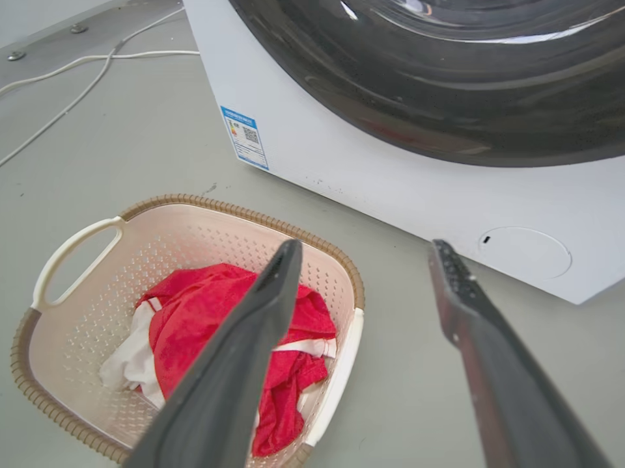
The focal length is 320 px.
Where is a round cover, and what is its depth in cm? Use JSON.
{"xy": [525, 253], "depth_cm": 43.4}
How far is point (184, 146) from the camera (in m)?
0.672
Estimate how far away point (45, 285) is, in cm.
30.0
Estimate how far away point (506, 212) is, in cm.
39.7
